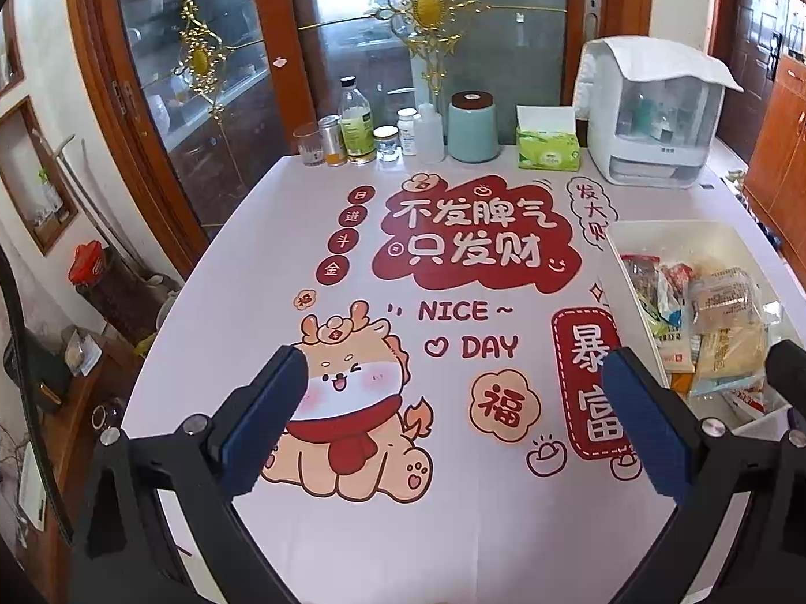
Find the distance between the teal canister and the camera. 67.0 centimetres
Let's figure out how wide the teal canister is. 10.2 centimetres
